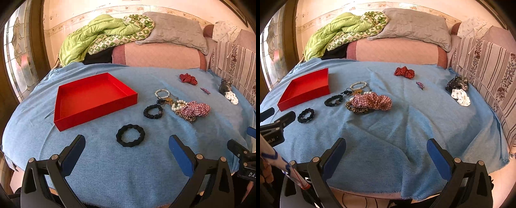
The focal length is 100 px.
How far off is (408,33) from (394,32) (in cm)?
10.5

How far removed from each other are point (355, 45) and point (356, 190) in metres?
0.812

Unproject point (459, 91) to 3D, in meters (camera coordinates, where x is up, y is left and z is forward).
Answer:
(0.068, -0.270, 0.284)

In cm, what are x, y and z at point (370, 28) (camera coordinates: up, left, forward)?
(60.1, 11.4, 53.3)

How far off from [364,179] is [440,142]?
0.532 feet

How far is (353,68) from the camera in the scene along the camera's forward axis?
1.605 ft

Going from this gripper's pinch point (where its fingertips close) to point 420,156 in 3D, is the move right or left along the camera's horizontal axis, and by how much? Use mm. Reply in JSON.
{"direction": "right", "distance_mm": 59}

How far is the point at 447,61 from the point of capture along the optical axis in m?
0.617

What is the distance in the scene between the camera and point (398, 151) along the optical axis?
0.157 m

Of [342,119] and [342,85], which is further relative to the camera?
[342,85]

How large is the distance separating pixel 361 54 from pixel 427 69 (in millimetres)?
485

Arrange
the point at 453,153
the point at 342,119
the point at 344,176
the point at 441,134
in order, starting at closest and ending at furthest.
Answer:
1. the point at 344,176
2. the point at 453,153
3. the point at 441,134
4. the point at 342,119

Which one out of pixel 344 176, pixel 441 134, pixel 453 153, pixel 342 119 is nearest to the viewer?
pixel 344 176

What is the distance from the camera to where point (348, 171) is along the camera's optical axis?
0.440 ft

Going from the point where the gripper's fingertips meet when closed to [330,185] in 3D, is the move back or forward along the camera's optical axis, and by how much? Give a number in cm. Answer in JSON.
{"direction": "back", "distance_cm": 1.9}

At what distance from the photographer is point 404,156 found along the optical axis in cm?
14.8

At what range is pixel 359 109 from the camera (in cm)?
23.0

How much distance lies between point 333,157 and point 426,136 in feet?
0.584

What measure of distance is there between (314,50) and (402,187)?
3.249 feet

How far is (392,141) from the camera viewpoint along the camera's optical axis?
7.16 inches

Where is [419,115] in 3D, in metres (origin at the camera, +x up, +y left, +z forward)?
(-0.014, -0.083, 0.235)

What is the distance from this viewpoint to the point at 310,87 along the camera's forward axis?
330mm

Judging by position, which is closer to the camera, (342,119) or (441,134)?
(441,134)

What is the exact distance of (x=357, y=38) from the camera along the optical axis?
0.577 m

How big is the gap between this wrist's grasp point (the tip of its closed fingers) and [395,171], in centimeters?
6.9

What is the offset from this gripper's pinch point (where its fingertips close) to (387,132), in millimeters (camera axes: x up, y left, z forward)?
(-8, -2, 70)

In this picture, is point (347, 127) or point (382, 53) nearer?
point (347, 127)
